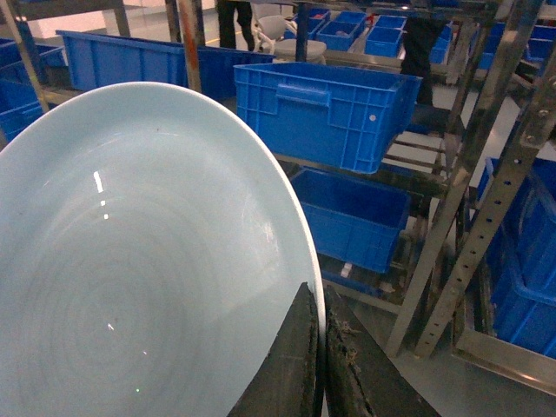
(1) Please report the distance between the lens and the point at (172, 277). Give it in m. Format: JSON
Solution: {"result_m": 0.129}
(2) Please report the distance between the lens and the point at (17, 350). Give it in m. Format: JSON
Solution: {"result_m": 0.135}
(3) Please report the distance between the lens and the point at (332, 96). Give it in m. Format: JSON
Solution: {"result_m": 0.666}
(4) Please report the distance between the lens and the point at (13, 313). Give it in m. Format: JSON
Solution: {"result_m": 0.139}
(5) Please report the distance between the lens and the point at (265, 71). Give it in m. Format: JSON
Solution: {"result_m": 0.696}
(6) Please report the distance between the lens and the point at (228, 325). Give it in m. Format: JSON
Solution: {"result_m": 0.115}
